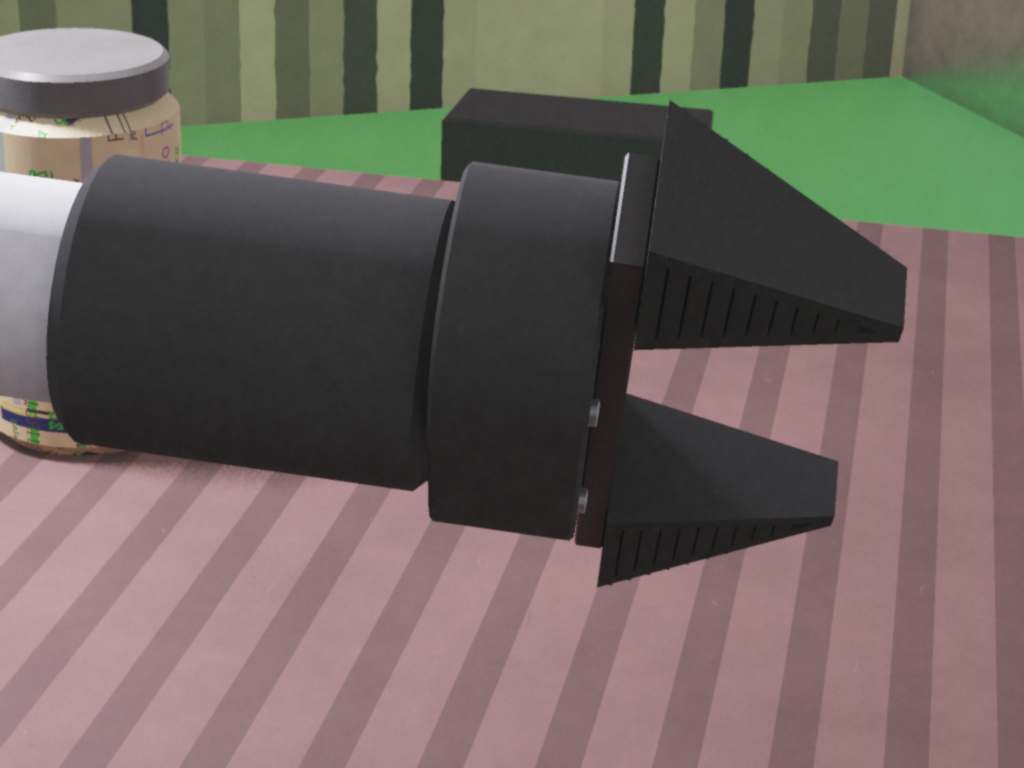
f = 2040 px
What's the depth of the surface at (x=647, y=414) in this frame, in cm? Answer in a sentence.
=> The surface at (x=647, y=414) lies at roughly 42.1 centimeters from the camera.
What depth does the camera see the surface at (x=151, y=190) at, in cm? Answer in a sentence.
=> The distance from the camera to the surface at (x=151, y=190) is 37.2 centimeters.
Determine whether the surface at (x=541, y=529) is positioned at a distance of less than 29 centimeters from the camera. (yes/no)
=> No.
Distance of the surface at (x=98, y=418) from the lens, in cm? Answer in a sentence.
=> The camera is separated from the surface at (x=98, y=418) by 37.4 centimeters.
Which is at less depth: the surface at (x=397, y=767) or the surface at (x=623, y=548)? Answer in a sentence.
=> For the surface at (x=397, y=767) versus the surface at (x=623, y=548), closer to the camera is the surface at (x=623, y=548).
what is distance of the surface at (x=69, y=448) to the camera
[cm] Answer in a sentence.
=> The surface at (x=69, y=448) lies at roughly 72.6 centimeters from the camera.
